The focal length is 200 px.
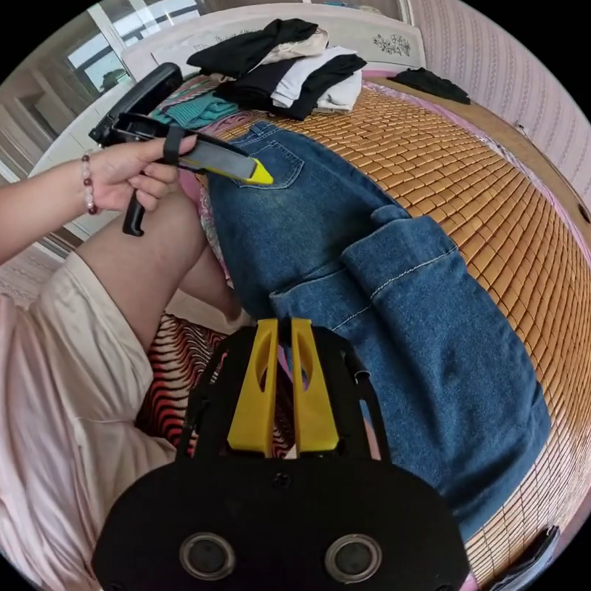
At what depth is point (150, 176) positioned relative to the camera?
160mm

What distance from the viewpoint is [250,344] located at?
9.5cm

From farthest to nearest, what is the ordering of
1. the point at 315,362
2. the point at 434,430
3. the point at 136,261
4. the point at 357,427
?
1. the point at 136,261
2. the point at 434,430
3. the point at 315,362
4. the point at 357,427

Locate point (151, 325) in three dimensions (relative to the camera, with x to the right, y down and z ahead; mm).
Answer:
(-221, 42, 262)

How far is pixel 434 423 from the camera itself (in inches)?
5.94

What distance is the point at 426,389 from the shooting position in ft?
0.541

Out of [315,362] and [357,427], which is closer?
[357,427]

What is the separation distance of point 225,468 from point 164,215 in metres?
0.399

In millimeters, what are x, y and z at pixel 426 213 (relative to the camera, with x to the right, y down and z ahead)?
(215, -138, 285)

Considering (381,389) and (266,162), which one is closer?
(381,389)

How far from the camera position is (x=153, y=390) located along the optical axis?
23.4 centimetres

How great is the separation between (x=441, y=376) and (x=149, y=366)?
1.204 ft

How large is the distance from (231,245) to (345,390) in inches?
10.16

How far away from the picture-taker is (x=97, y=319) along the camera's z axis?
0.589 feet

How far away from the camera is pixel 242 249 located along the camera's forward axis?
10.50 inches

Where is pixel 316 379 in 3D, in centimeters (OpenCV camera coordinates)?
(0.9, 3.3, 7.7)

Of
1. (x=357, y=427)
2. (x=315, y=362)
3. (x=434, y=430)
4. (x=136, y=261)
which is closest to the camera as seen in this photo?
(x=357, y=427)

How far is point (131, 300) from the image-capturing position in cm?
22.9

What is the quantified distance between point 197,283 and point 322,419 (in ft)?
1.696

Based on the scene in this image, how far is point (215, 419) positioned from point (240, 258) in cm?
23.4

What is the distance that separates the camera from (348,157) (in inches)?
14.10

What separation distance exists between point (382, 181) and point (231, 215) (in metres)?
0.268

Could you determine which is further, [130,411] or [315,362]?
[130,411]
